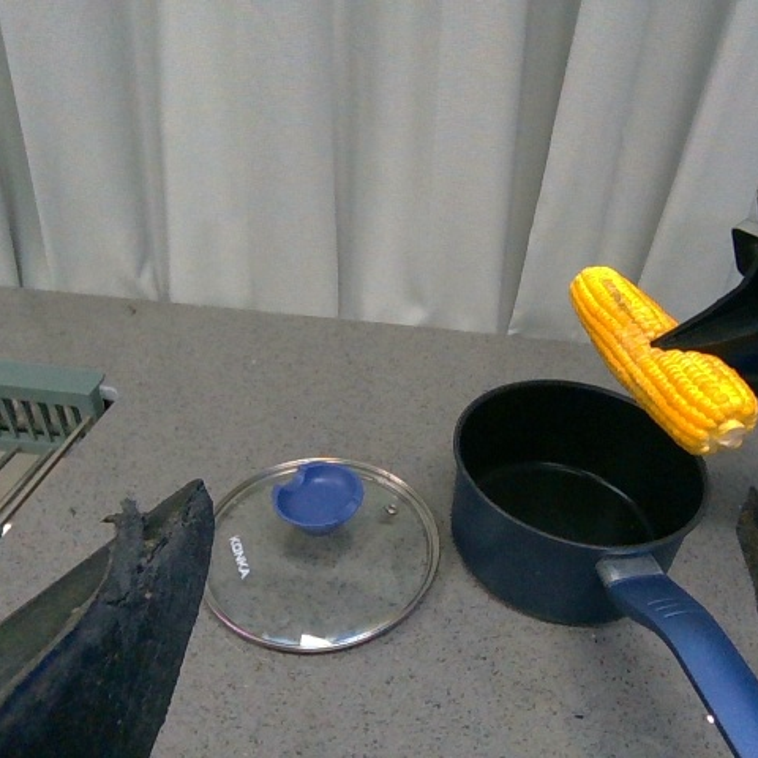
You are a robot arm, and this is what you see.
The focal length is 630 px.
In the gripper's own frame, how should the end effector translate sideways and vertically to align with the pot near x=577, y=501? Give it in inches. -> 4.7 inches to the right / 10.2 inches down
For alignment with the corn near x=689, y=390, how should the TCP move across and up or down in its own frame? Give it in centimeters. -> 13.2 centimeters to the right / 9.5 centimeters down
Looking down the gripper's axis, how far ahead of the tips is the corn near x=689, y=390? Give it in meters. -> Approximately 0.199 meters
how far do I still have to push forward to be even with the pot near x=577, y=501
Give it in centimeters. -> Approximately 30.7 centimeters
